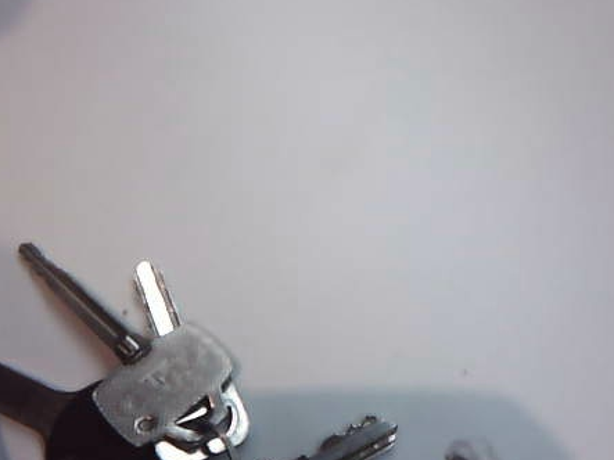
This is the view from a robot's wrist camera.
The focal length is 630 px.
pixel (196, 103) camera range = 7 inches
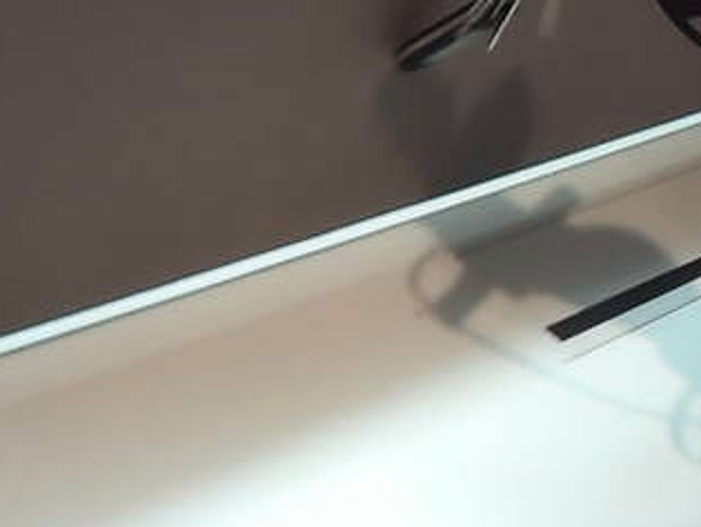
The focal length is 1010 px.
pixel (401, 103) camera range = 23 inches
